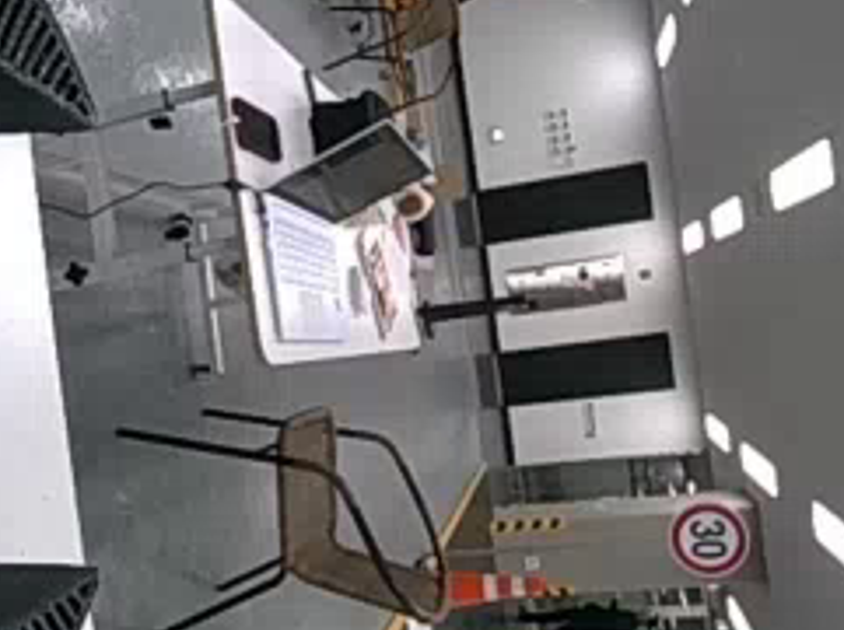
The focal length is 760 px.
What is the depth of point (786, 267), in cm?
548.4
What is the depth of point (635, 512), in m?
7.760
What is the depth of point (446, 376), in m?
7.064
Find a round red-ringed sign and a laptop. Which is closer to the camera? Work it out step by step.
Round red-ringed sign: at (705, 533), depth ≈ 451.2 cm
Laptop: at (372, 162), depth ≈ 129.4 cm
Comparison: 129.4 < 451.2
Answer: laptop
